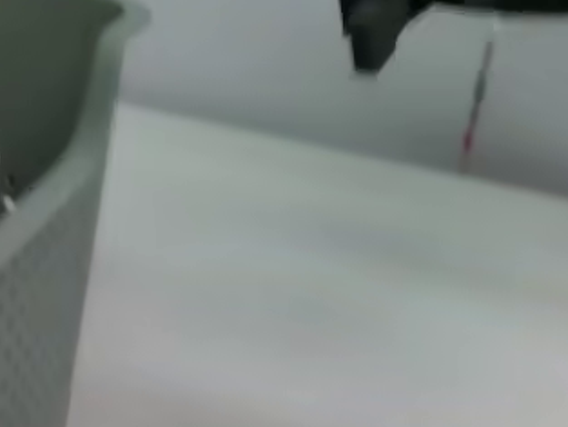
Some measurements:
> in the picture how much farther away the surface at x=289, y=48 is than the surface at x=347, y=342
0.311 metres
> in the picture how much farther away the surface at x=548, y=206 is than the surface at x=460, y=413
0.303 metres
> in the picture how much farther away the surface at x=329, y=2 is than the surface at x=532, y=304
0.208 metres
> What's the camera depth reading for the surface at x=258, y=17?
0.918 metres
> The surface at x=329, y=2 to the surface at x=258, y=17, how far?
0.061 metres
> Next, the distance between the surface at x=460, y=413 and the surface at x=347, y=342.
0.078 metres
